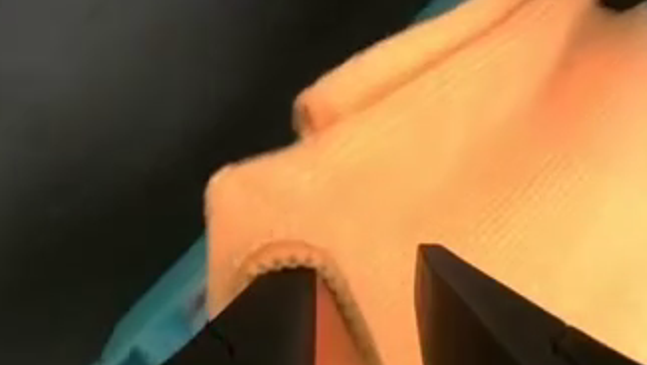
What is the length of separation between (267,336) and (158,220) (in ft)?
0.495

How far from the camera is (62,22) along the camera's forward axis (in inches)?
8.00

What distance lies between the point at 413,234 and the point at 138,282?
3.86 inches

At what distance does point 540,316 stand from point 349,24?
0.595 feet

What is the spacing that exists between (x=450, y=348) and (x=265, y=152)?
0.495 ft

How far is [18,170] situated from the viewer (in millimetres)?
198

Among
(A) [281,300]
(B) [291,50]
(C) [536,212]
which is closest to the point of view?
(A) [281,300]

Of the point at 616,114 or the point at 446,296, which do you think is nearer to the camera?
the point at 446,296

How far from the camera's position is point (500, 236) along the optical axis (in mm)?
184

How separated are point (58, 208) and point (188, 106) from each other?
5.3 centimetres

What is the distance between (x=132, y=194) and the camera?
8.33 inches

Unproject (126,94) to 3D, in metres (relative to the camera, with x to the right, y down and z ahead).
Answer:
(-0.065, -0.029, 0.211)

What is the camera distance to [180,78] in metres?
0.218

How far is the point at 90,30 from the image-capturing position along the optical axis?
8.12 inches

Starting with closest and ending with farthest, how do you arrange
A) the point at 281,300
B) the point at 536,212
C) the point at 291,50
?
the point at 281,300 < the point at 536,212 < the point at 291,50

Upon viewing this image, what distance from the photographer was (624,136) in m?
0.213

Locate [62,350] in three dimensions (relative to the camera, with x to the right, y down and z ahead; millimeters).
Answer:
(-83, 53, 203)

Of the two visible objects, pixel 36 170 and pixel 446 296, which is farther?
pixel 36 170

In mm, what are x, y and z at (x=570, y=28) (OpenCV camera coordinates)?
(81, -50, 211)

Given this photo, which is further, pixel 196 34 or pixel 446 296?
pixel 196 34

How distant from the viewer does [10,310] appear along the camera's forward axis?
0.197 meters

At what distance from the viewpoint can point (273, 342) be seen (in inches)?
2.79

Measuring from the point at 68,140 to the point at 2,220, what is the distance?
31 mm
